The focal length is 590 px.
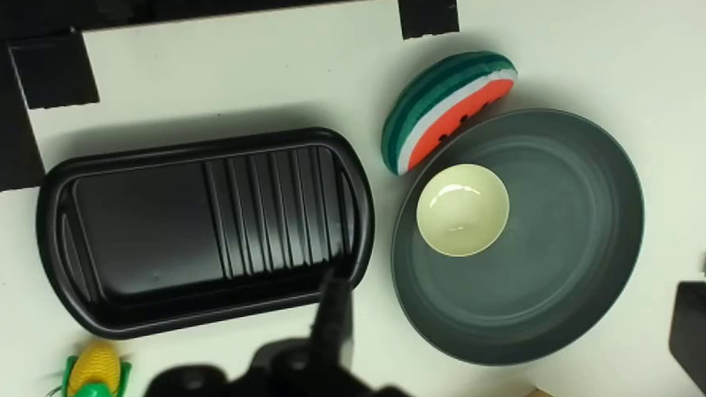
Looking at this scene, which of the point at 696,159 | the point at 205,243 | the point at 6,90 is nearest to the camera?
the point at 6,90

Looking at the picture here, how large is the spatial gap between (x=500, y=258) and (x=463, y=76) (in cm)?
18.9

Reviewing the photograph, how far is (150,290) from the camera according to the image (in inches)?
20.72

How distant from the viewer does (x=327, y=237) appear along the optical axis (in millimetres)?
539

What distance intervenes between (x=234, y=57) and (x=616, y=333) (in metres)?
0.480

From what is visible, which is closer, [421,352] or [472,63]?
[472,63]

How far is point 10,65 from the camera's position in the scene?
459 millimetres

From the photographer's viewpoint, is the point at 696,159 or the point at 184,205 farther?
the point at 696,159

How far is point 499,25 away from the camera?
49.8 cm

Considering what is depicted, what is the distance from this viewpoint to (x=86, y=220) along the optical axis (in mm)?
500

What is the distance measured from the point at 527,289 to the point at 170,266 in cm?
33.5

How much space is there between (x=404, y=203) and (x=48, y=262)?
11.23 inches

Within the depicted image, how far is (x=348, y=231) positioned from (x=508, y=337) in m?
0.196

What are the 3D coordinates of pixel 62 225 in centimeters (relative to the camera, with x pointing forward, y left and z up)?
(47.5, 22.3, -2.2)

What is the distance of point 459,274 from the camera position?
1.826 feet

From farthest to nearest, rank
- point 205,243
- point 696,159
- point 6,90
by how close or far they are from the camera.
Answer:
1. point 696,159
2. point 205,243
3. point 6,90

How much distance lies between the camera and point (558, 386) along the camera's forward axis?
63.1 centimetres

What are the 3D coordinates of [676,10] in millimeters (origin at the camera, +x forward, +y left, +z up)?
(520, -290, 168)

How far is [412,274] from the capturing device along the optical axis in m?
0.542

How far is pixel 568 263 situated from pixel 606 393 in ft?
0.625

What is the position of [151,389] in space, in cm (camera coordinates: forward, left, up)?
(10.8, 3.6, -3.4)

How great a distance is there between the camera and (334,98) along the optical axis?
0.500m
